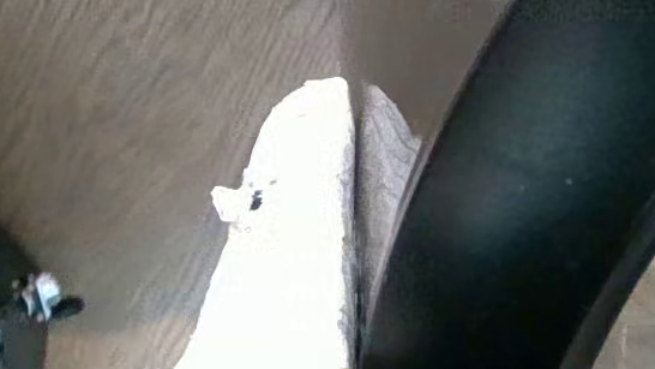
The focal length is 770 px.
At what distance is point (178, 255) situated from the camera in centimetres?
81.3

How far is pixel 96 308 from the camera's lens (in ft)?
2.685

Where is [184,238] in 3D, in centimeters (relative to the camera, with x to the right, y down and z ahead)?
(-14.7, 5.5, 80.9)

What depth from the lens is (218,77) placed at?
768 millimetres

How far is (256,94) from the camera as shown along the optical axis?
30.47 inches

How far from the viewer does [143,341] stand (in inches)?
32.91

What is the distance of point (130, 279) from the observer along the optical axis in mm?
816

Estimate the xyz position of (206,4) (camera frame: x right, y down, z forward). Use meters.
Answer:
(-0.117, -0.174, 0.749)

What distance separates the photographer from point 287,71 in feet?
2.525

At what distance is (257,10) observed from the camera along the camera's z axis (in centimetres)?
75.6

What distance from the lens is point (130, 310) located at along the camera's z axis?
825 millimetres
